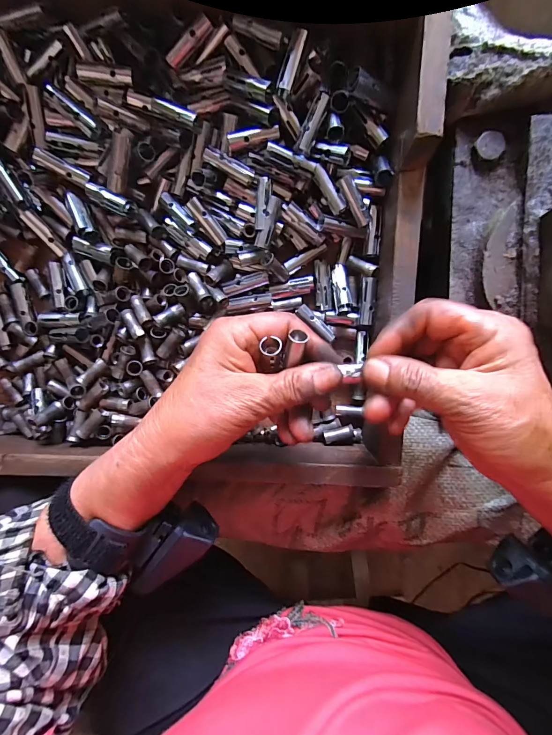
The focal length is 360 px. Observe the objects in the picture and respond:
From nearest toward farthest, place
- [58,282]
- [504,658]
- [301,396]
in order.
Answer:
[301,396], [58,282], [504,658]

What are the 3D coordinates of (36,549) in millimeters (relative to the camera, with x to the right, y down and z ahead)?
(-144, 110, 220)

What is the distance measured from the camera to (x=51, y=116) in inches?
10.18

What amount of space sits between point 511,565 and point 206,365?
222mm

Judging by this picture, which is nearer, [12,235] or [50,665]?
[50,665]

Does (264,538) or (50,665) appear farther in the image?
(264,538)

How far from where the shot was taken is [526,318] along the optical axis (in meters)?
0.245

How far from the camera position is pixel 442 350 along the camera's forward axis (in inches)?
8.79

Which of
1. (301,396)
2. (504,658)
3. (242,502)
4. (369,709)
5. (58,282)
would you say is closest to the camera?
(301,396)

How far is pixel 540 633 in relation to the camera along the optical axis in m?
0.350

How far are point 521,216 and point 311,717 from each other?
0.351 meters

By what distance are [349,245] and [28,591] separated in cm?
31.4

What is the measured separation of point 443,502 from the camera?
0.304 m

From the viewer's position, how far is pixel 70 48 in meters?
0.247

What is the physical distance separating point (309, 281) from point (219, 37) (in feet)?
0.565

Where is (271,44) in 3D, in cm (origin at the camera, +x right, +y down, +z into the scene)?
(-0.3, -21.2, 23.9)

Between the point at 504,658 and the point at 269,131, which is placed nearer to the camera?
the point at 269,131

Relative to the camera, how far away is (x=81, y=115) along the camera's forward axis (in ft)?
0.835

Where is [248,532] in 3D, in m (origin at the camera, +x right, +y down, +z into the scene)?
(-0.026, 0.155, 0.342)

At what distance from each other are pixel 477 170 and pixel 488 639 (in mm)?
452

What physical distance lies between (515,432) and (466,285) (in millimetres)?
130

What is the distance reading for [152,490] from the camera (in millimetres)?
219

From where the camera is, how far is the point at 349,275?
29.6 cm
